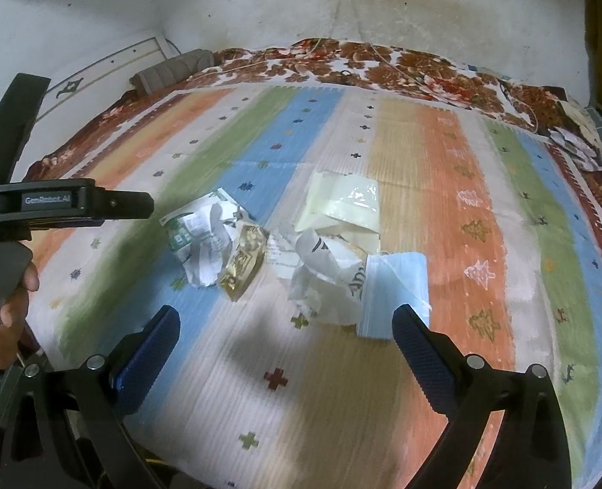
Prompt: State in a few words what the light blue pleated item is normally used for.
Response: Covering the nose and mouth

Prompt: the depth at the blue mask seen at (396, 294)? Reply in plain English.
Response: The picture puts the blue mask seen at (396, 294) at a depth of 9.0 inches.

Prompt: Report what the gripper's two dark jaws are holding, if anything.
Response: The gripper's jaws are open and holding nothing.

Prompt: What distance is the spot at (432, 86) from the camera at? Reply in plain English.
Response: The range from the camera to the spot at (432, 86) is 25.8 inches.

Prompt: The spot at (299, 289) or the spot at (60, 259), which one's closer? Reply in plain English.
Response: From the camera's viewpoint, the closer of the spot at (60, 259) and the spot at (299, 289) is the spot at (299, 289).

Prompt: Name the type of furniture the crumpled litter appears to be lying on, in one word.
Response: Bed

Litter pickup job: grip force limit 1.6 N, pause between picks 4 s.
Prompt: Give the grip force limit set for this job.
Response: The grip force limit is 1.6 N.

Prompt: Is the gold wrapper seen at (242, 264) less than 6 inches out from the lens? Yes or no?
Response: No

